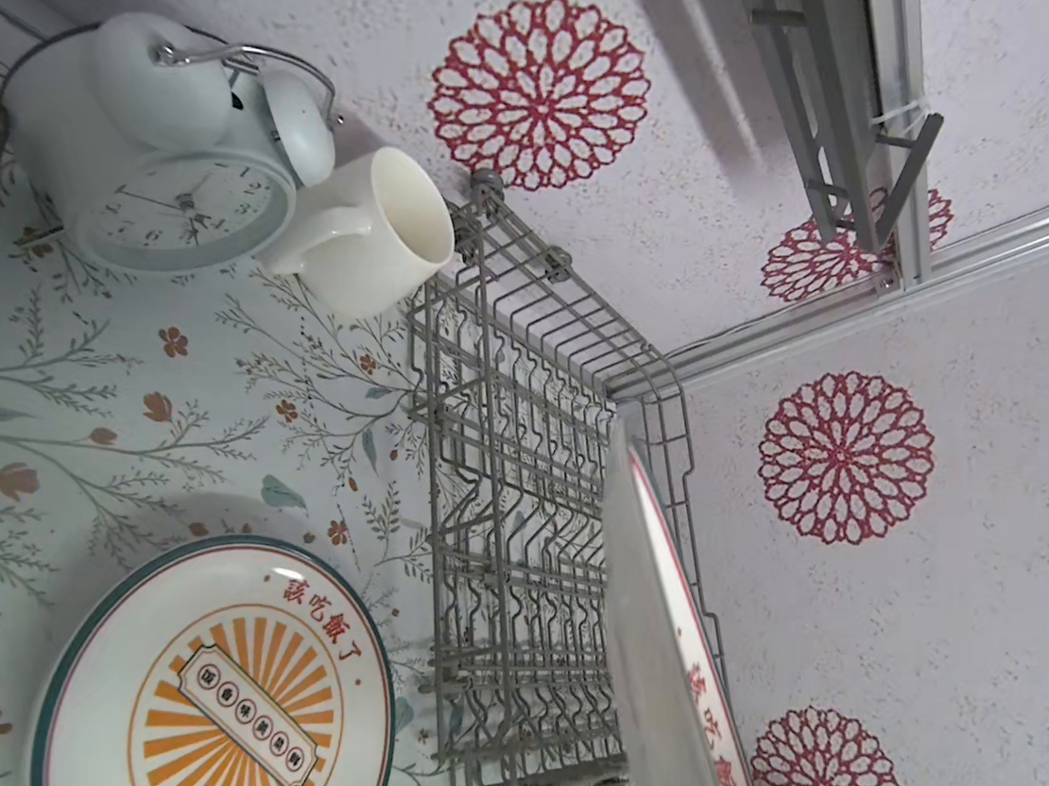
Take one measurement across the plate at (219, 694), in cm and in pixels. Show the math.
Actual size ≈ 16.8 cm
Edges: (33, 736), (392, 730)
Apparent size = √((392 - 33)² + (736 - 730)²) = 359 px
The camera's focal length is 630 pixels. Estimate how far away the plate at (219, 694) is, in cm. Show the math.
Depth = focal length · actual size / apparent size = 630 · 16.8 / 359 = 29.5 cm
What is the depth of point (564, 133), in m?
0.50
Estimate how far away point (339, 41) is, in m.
0.41
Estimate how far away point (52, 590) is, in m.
0.27
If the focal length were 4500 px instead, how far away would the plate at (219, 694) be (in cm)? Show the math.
Depth = focal length · actual size / apparent size = 4500 · 16.8 / 359 = 210.6 cm
